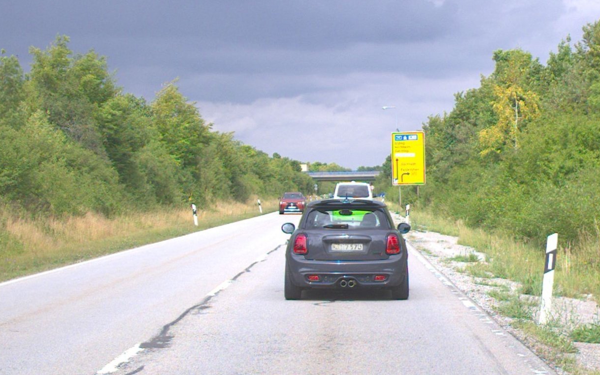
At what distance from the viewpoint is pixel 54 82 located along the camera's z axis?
7544cm

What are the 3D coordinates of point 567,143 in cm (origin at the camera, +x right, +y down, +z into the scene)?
(797, -130, 5002)

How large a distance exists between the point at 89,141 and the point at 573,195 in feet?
129

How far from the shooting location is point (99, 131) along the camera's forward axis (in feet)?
243

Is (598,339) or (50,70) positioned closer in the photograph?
(598,339)

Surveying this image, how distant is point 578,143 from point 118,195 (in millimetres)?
25390

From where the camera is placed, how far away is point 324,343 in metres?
16.7

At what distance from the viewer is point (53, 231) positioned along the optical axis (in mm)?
48586

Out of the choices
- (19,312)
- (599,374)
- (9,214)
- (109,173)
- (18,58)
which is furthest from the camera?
(109,173)

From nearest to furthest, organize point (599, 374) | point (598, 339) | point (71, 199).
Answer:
point (599, 374), point (598, 339), point (71, 199)

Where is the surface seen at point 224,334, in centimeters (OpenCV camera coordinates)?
(-79, 154, 1779)

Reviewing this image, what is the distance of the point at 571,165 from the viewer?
152 feet

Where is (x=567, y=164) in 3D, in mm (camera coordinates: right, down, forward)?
(7373, -625, 46403)

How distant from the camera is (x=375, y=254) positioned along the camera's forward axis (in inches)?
874

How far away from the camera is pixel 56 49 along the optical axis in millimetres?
75261

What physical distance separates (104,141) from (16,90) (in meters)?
10.2

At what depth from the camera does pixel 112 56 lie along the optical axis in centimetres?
7598

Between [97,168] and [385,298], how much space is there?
49.2m

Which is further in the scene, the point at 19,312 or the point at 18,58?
the point at 18,58

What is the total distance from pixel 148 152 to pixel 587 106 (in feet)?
98.6

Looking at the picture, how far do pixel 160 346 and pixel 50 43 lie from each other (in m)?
60.2

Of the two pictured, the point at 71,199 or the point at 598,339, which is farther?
the point at 71,199

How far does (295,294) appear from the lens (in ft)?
81.1
